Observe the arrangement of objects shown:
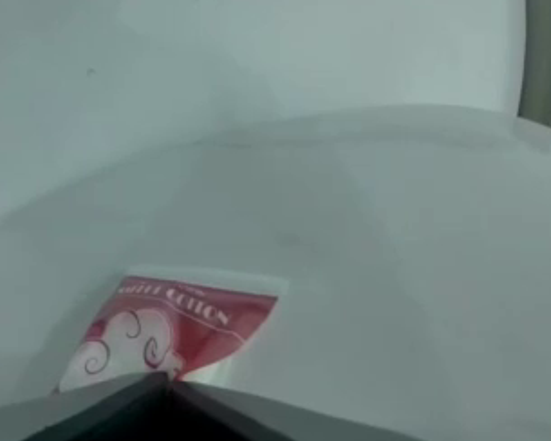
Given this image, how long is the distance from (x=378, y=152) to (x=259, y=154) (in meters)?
0.106

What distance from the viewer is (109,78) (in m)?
0.268

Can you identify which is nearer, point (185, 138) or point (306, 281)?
point (306, 281)

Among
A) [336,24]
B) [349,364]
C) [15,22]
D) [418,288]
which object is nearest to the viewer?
[349,364]

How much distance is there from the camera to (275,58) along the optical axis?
1.128ft

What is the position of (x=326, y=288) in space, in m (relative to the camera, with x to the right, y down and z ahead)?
(0.027, 0.034, 0.144)

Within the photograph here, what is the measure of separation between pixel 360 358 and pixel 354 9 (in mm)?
428

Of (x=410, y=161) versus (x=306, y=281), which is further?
(x=410, y=161)

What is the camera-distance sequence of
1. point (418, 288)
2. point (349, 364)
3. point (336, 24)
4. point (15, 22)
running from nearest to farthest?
point (349, 364) → point (418, 288) → point (15, 22) → point (336, 24)

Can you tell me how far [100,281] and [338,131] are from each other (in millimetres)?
255

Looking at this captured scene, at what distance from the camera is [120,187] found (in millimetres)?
268

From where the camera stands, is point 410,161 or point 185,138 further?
point 185,138

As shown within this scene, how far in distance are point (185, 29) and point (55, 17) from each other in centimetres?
15.7

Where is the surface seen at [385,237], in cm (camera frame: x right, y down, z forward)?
(6.4, 0.9, 16.4)

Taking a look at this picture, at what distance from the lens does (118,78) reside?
0.896ft

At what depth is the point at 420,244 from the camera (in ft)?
0.515

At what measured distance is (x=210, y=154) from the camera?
0.936ft

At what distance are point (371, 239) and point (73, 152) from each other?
356 mm

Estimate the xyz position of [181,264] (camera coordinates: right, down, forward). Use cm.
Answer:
(-5.9, 2.9, 16.7)

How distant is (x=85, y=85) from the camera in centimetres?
25.8

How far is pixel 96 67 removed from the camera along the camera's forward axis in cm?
25.5

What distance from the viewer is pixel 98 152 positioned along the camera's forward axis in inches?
12.01

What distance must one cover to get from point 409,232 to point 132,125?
0.322 m
